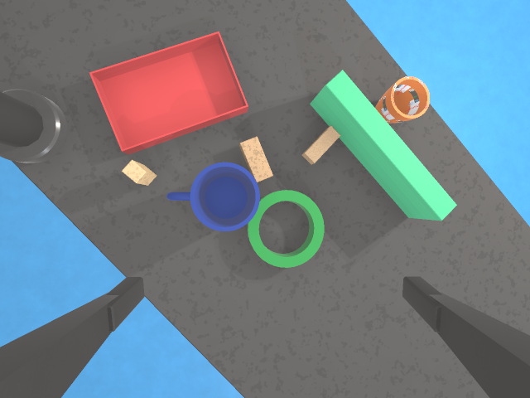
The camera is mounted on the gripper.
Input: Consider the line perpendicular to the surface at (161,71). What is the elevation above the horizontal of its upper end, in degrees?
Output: 90 deg
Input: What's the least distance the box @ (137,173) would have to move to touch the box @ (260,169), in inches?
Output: 4.7 in
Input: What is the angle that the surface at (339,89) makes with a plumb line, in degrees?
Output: 90 deg
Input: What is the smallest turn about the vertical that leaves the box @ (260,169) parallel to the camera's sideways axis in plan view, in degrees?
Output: 67 deg
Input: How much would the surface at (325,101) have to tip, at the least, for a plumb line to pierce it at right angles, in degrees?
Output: 90 deg
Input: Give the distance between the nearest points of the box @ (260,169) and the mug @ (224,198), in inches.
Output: 0.4 in
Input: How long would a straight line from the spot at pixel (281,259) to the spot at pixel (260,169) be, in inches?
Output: 4.9 in
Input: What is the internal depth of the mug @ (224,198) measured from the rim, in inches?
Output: 2.9 in
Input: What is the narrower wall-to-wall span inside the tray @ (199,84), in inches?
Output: 4.0 in
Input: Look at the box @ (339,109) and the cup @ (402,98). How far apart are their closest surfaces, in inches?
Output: 1.0 in
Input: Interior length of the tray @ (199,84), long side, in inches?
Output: 6.6 in
